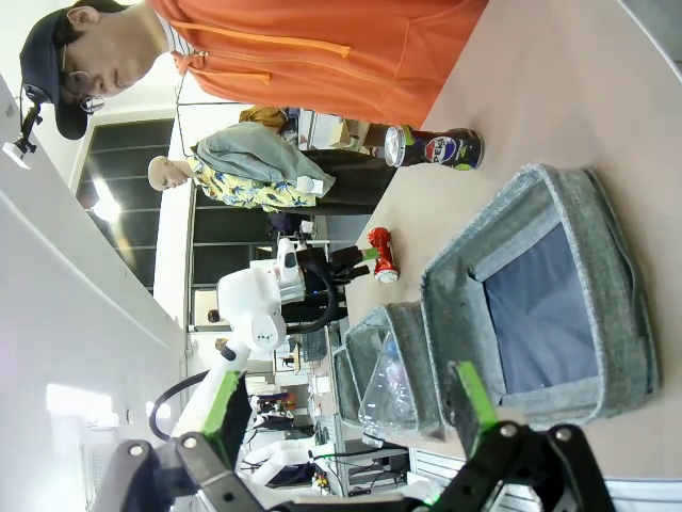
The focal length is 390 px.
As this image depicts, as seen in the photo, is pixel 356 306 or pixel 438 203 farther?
pixel 356 306

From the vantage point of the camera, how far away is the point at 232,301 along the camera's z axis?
72.7 cm

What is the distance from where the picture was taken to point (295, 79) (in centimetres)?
60.4

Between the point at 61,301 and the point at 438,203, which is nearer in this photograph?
the point at 438,203

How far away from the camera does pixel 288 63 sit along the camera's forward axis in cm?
56.4

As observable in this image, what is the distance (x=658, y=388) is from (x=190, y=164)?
1.846m

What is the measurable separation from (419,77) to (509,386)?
1.650 feet

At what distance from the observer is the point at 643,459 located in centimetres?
23.7

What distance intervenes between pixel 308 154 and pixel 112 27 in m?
1.314

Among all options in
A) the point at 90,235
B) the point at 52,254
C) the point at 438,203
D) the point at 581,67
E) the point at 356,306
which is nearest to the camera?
the point at 581,67

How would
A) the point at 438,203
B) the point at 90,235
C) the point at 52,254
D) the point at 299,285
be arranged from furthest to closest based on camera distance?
1. the point at 90,235
2. the point at 52,254
3. the point at 299,285
4. the point at 438,203

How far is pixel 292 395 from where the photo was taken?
5.020 metres

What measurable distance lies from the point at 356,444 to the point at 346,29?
2512 millimetres

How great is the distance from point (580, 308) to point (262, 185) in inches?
60.30

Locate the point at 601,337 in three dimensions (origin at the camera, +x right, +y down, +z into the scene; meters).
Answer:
(0.184, 0.051, 0.226)

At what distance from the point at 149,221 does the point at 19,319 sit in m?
3.168

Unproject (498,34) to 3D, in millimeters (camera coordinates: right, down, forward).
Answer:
(208, -307, 419)

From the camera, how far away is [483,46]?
0.457m

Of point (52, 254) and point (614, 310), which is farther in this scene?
point (52, 254)

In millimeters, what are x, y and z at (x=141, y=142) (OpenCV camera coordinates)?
(-2883, -1758, 4789)

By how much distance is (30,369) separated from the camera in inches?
75.63

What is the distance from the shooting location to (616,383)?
221 mm

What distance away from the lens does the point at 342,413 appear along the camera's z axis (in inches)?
43.76
